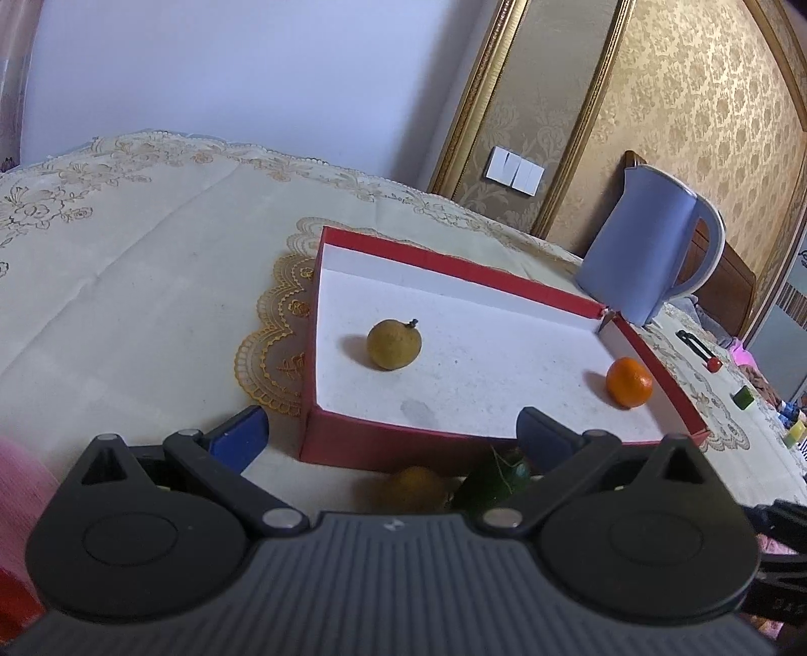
If this photo were flipped top-to-bottom, would the blue kettle be to the right or left of the green fruit near (393, 342)?
Right.
From the viewpoint of someone facing the lens, which side is the blue kettle on when compared to the green fruit near (393, 342), left or right?
Left.
